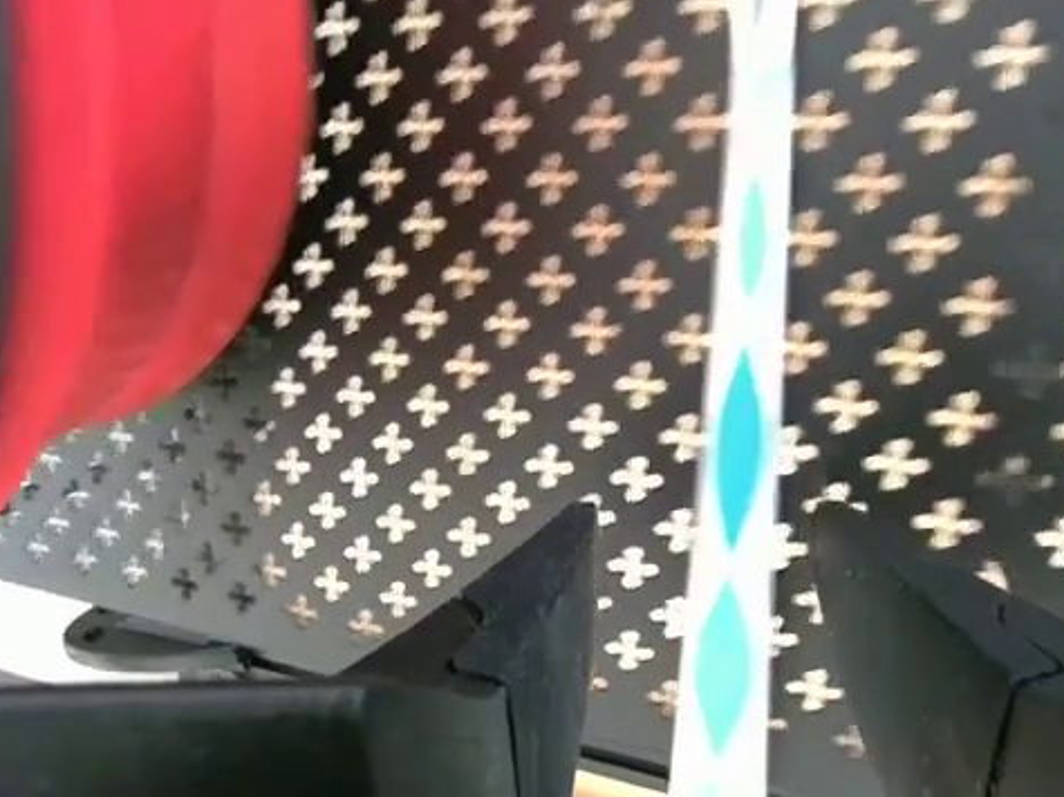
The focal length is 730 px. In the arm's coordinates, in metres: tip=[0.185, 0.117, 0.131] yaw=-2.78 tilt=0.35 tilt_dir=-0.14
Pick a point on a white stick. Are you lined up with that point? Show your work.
White stick: pixel (724, 596)
Where the gripper would land: (705, 522)
Gap right in the picture ~ 0.003 m
Gap up in the picture ~ -0.012 m
Picture right, in the arm's axes = (cos(yaw), sin(yaw)) = (cos(-2.78), sin(-2.78)) = (-0.935, -0.354)
Picture up, in the arm's axes = (-sin(yaw), cos(yaw)) = (0.354, -0.935)
Move = gap right * picture right + gap up * picture up = 0.003 * (-0.935, -0.354) + (-0.012) * (0.354, -0.935) = (-0.007, 0.010) m
Goal = tip + move = (0.185, 0.117) + (-0.007, 0.010) = (0.178, 0.127) m
Distance to move = sqrt((-0.007)**2 + 0.010**2) = 0.012 m
Lined up (within 0.02 m)? 0.012 < 0.02, so yes
